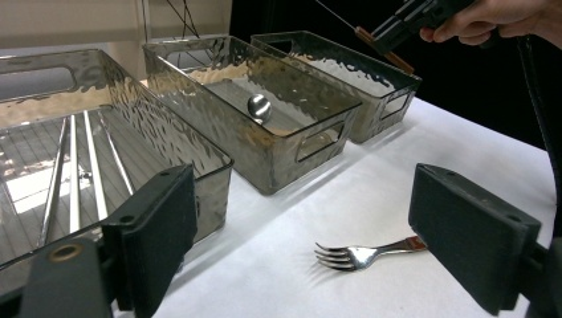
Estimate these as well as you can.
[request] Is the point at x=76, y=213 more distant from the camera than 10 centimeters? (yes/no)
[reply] yes
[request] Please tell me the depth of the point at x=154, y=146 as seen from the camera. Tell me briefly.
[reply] It's roughly 32.5 centimeters from the lens.
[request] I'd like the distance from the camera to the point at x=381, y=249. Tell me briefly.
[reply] It's about 27.1 centimeters away.
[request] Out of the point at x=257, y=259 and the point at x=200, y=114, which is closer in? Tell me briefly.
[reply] Pretty sure it's the point at x=257, y=259.
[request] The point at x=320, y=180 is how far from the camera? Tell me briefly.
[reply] About 33.9 centimeters.
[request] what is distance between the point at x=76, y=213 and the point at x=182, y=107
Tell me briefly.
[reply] Best guess: 17.0 centimeters.
